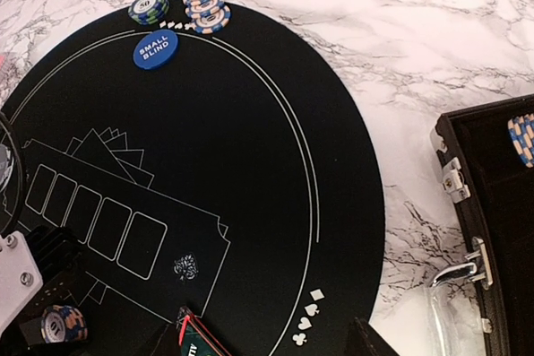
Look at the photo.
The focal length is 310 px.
Input: from the fingertips to the blue disc, what's the x, y, z offset in meters? axes are x forward, y right, z down.
Output: (0.175, -0.102, -0.181)
